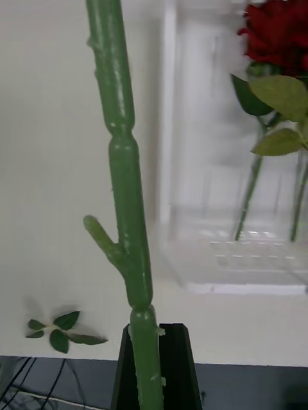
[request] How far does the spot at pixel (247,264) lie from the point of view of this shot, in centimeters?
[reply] 34.5 cm
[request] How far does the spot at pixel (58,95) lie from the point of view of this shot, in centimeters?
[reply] 35.7 cm
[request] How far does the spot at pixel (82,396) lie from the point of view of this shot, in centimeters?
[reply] 151.3 cm
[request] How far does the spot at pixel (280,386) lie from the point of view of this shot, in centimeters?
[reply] 147.5 cm
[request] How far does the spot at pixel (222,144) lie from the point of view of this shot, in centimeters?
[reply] 36.5 cm
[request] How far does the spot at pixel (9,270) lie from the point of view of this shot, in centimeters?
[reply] 43.9 cm
